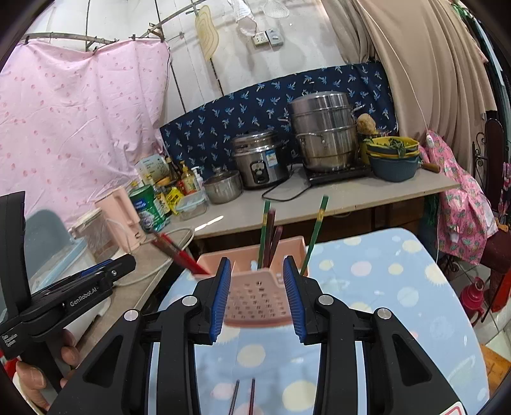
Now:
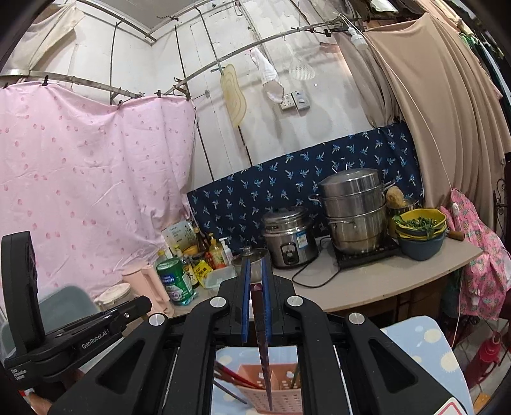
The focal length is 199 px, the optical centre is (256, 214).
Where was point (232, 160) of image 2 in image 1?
[204, 93]
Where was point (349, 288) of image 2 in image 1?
[320, 200]
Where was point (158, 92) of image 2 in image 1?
[133, 36]
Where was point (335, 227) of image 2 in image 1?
[304, 142]
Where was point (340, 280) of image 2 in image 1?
[310, 194]
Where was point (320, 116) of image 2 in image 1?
[294, 51]
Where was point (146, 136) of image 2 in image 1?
[120, 75]
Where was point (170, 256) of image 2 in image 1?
[142, 185]
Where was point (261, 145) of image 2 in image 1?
[233, 78]
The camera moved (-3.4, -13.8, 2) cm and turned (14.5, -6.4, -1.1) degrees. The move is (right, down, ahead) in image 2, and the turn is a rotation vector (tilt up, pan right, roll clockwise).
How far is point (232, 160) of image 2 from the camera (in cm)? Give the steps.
Match in image 1: (204, 93)
Lens distortion: too large to triangulate
Estimated depth ≈ 124.4 cm
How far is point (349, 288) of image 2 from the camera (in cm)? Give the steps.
Match in image 1: (320, 200)
Lens distortion: too large to triangulate
Estimated depth ≈ 60.7 cm
